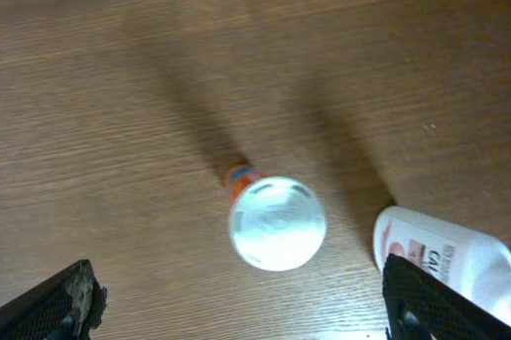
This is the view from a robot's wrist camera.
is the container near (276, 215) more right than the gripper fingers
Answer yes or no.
Yes

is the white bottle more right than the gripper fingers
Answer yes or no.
Yes

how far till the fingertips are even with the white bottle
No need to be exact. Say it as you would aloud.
Seven centimetres

